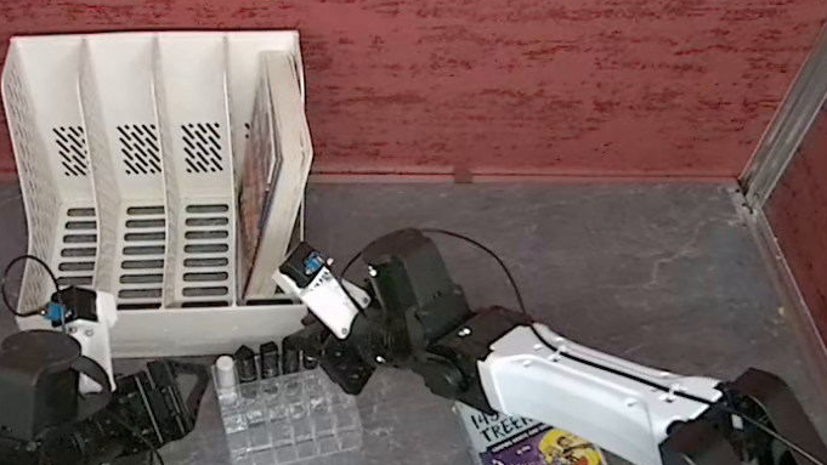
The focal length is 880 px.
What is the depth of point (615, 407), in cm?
57.6
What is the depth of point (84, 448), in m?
0.670
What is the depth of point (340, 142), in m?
1.231
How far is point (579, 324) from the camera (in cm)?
108.1
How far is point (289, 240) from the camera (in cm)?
101.7
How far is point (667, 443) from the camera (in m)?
0.515
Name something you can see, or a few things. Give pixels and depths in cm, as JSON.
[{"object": "book standing in file organizer", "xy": [275, 131], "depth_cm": 93.8}]
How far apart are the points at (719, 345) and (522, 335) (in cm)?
52.6
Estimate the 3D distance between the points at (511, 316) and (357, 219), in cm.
51.0
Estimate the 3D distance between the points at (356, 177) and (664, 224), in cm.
42.7
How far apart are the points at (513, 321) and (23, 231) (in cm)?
60.8
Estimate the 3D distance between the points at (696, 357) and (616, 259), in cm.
16.5
